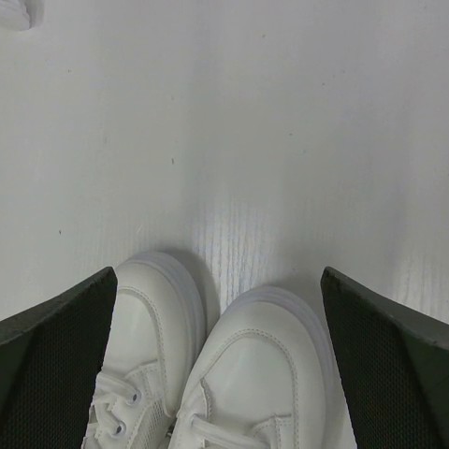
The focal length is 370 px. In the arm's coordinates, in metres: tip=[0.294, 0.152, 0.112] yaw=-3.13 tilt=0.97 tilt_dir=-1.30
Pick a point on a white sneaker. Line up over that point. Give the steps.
White sneaker: pixel (262, 373)
Spot straight below the gripper: (273, 264)
Gap right in the image ~ 0.002 m
Gap up in the image ~ -0.057 m
Image right, in the arm's axes = (cos(yaw), sin(yaw)) = (cos(-3.13), sin(-3.13)) = (-1.000, -0.012)
Image up, in the arm's axes = (-sin(yaw), cos(yaw)) = (0.012, -1.000)
Move = gap right * image right + gap up * image up = 0.002 * (-1.000, -0.012) + (-0.057) * (0.012, -1.000) = (-0.003, 0.057) m
Goal = tip + move = (0.294, 0.152) + (-0.003, 0.057) = (0.291, 0.209) m
Length of the move = sqrt((-0.003)**2 + 0.057**2) = 0.057 m
Already lined up (within 0.02 m)? 0.057 >= 0.02, so no
